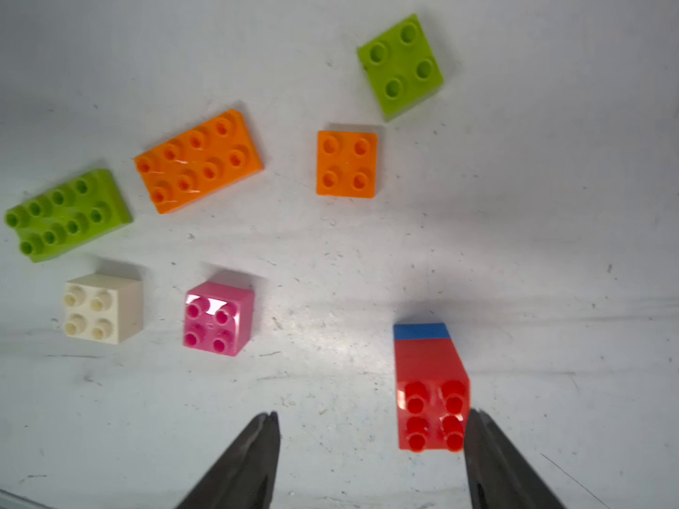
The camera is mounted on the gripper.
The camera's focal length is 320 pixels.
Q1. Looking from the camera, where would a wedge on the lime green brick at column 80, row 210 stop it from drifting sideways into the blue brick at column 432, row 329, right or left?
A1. Right.

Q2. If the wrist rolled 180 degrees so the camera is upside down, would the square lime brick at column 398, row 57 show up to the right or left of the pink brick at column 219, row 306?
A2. Left.

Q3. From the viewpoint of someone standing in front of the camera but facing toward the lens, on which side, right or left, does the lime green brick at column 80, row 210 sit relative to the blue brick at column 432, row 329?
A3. Right.

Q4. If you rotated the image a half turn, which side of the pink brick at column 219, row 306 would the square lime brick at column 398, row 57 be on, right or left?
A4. Left.

